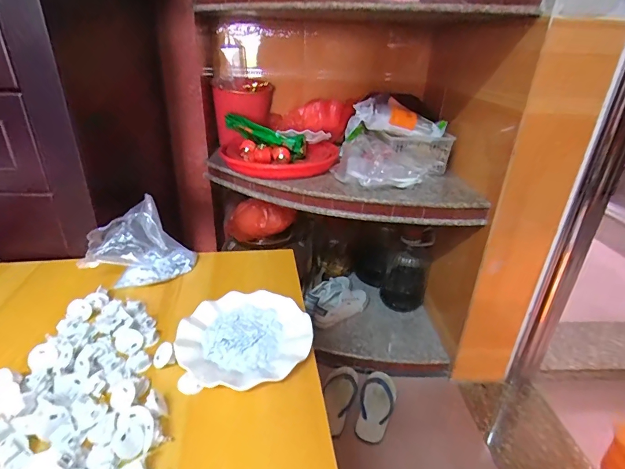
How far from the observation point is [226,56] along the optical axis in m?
1.288

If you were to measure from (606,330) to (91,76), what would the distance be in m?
1.902

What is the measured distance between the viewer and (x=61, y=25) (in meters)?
1.048

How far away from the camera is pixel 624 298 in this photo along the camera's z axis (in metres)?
1.592

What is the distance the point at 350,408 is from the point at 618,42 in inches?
41.45

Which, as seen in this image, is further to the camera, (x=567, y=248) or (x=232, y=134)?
(x=232, y=134)

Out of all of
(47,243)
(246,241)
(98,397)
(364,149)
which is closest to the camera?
(98,397)

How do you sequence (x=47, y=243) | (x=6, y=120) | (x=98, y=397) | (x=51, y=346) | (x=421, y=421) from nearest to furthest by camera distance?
1. (x=98, y=397)
2. (x=51, y=346)
3. (x=6, y=120)
4. (x=47, y=243)
5. (x=421, y=421)

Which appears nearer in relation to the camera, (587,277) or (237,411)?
(237,411)

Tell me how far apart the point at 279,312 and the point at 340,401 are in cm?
61.3

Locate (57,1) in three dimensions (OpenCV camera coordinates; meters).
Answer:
(-0.676, -0.618, 1.004)

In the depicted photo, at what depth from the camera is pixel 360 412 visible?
41.82 inches

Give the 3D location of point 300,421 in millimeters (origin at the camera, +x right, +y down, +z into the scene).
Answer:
(-14, 215, 436)

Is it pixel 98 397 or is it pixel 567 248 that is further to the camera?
pixel 567 248

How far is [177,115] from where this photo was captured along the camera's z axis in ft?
3.964

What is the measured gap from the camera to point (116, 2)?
3.235 ft

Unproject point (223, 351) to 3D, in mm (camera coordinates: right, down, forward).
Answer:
(-121, 159, 514)

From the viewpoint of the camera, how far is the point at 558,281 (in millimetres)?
1106

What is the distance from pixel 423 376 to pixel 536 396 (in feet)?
1.149

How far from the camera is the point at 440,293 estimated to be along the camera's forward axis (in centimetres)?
139.8

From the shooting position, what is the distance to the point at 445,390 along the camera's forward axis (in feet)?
3.792

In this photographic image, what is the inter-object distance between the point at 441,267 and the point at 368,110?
60.9 centimetres

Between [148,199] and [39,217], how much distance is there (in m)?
0.203
